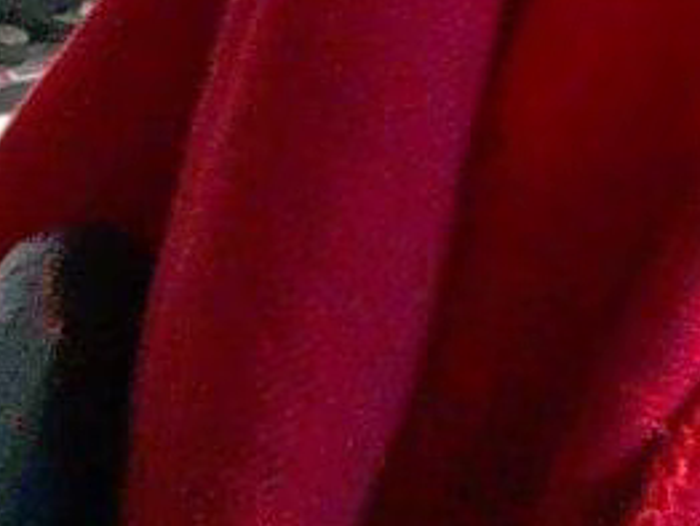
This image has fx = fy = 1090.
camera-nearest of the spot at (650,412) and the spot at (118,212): The spot at (650,412)
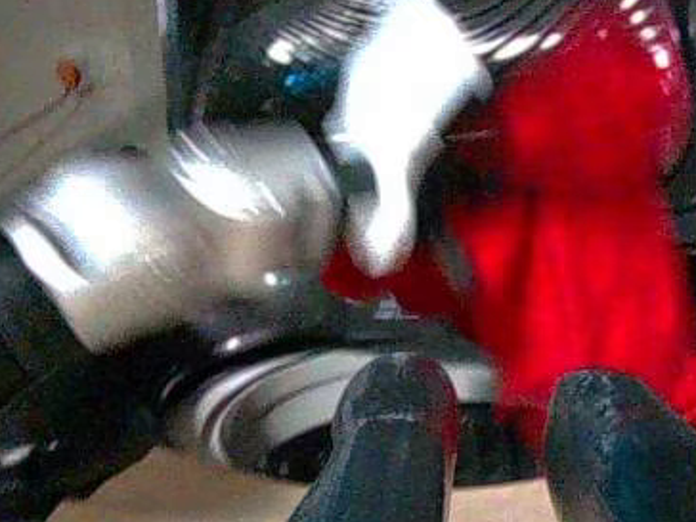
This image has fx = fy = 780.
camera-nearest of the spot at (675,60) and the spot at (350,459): The spot at (350,459)
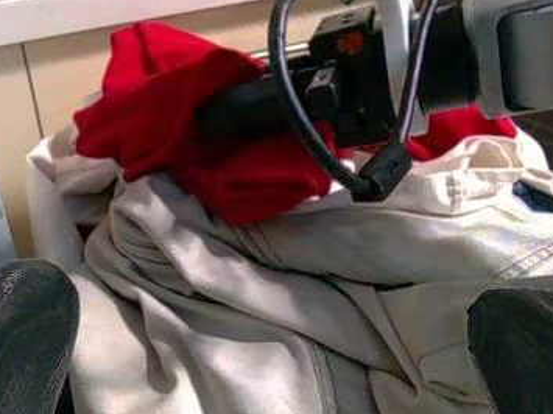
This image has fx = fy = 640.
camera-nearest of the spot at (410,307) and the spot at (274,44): The spot at (274,44)
